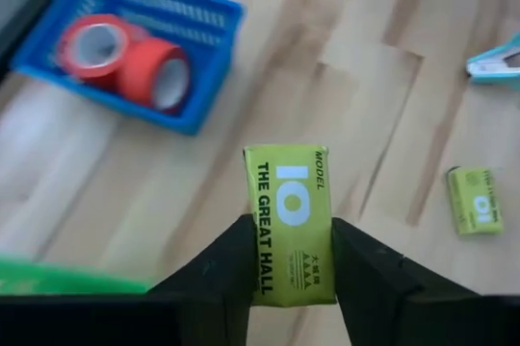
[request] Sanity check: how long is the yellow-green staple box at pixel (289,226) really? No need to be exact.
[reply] 5cm
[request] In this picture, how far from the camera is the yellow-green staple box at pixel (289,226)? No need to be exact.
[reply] 10cm
